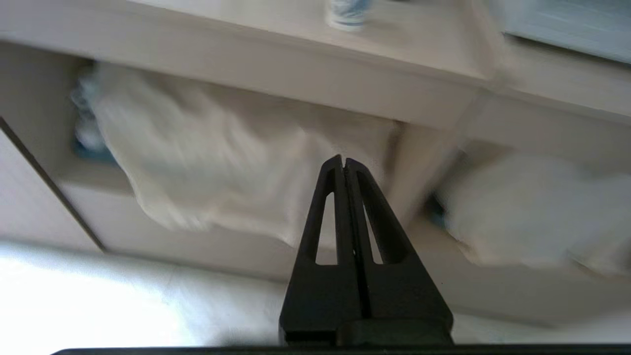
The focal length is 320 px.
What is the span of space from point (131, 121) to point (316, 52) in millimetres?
521

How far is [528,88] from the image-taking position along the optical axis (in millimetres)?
443

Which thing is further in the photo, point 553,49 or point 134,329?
point 134,329

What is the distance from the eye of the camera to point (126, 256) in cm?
107.9

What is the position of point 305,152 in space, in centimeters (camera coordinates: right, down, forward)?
(-2.3, -6.3, 72.4)

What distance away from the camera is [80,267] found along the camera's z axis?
103.7cm

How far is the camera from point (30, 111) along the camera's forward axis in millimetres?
667

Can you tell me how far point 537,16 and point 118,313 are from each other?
1267mm

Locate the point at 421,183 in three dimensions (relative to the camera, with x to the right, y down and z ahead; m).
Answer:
(0.205, 0.006, 0.628)

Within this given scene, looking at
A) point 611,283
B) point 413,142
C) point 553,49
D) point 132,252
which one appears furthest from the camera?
point 132,252

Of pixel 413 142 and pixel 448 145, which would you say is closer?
pixel 448 145

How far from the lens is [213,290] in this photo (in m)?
1.069

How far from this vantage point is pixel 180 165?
77.9 centimetres

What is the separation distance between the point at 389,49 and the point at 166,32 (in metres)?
0.301

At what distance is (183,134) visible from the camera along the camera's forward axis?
2.421 feet

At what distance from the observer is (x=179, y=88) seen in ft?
2.457

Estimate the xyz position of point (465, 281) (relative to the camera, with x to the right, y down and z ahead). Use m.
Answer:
(0.440, 0.299, 0.946)

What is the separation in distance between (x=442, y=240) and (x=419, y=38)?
0.569 meters

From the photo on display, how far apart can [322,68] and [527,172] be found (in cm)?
53.9

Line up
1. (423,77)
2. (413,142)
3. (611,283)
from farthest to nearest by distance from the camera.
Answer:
(611,283) → (413,142) → (423,77)

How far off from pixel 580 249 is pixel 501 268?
0.231 metres

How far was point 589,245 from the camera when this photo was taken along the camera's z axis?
86.3cm

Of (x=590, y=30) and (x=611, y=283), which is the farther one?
(x=611, y=283)
